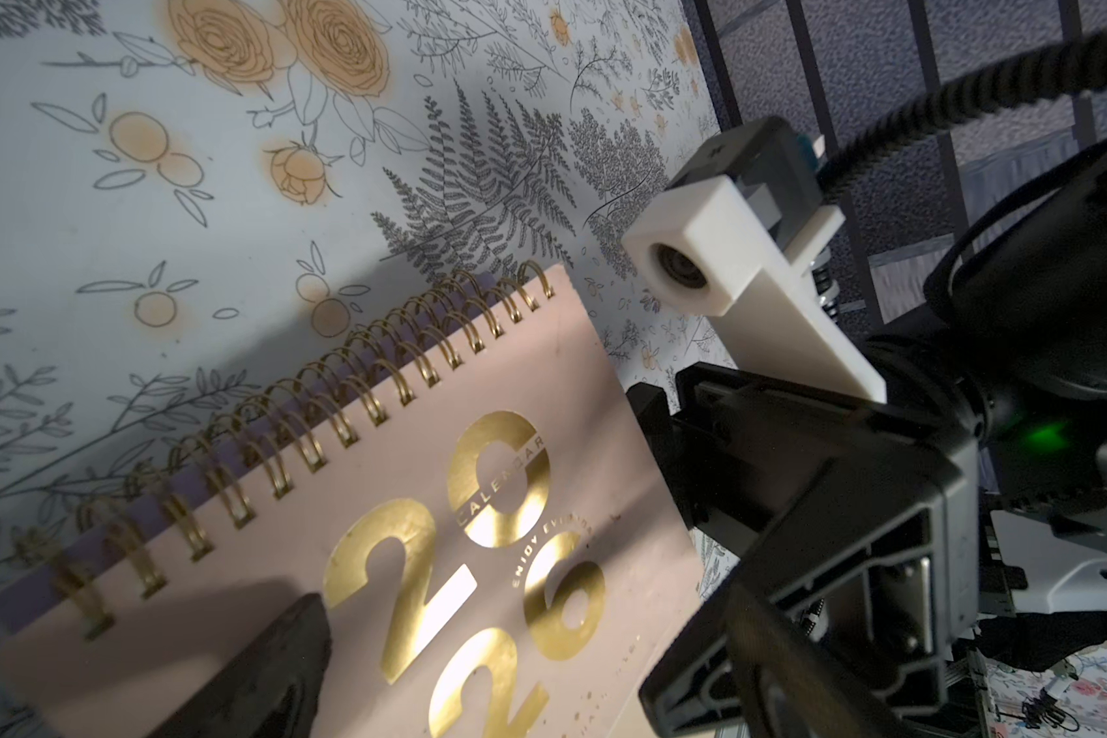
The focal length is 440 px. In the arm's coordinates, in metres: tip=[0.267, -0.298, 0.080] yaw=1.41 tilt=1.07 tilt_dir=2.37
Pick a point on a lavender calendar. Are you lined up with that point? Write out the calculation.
Lavender calendar: pixel (7, 606)
Where the gripper would land, going straight down: (445, 596)
Error right in the picture ~ -0.079 m
Error up in the picture ~ 0.004 m
Picture right, in the arm's axes = (cos(yaw), sin(yaw)) = (cos(1.41), sin(1.41)) = (0.160, 0.987)
Picture up, in the arm's axes = (-sin(yaw), cos(yaw)) = (-0.987, 0.160)
Move = error right * picture right + error up * picture up = -0.079 * (0.160, 0.987) + 0.004 * (-0.987, 0.160) = (-0.017, -0.077) m
Goal = tip + move = (0.267, -0.298) + (-0.017, -0.077) = (0.250, -0.375) m
Distance to move = sqrt((-0.017)**2 + (-0.077)**2) = 0.079 m
Lined up (within 0.02 m)? 0.079 >= 0.02, so no
